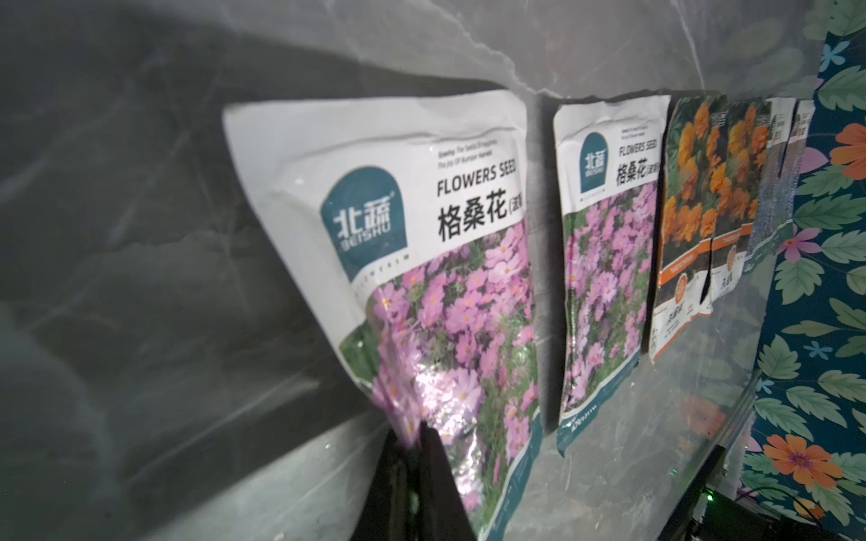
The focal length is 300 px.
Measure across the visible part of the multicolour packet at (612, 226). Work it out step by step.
Actual size ≈ 16.4 cm
Opposite edges: (611, 103), (614, 390)
Size in the image = √((614 - 611)² + (390 - 103)²) = 287 px
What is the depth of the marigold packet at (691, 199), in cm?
22.7
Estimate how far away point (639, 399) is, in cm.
25.1
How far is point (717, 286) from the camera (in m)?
0.294
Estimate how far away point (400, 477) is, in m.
0.073
